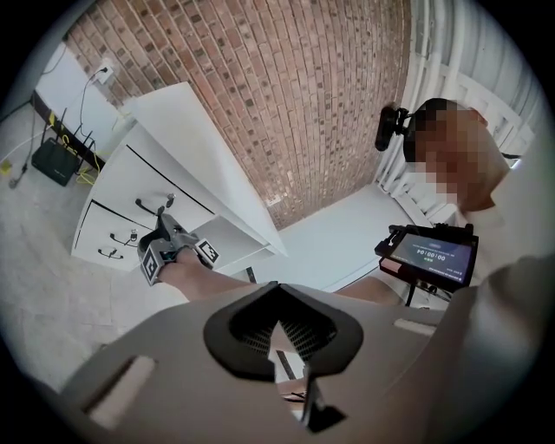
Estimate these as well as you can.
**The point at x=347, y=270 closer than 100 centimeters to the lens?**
no

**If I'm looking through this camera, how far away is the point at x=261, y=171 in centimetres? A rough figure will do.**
106 centimeters

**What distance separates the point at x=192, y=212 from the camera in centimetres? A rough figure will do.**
35 centimeters

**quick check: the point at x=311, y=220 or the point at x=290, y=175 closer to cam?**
the point at x=290, y=175

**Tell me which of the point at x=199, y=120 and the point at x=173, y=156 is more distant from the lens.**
the point at x=199, y=120

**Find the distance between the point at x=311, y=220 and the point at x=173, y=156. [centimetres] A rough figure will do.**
207 centimeters

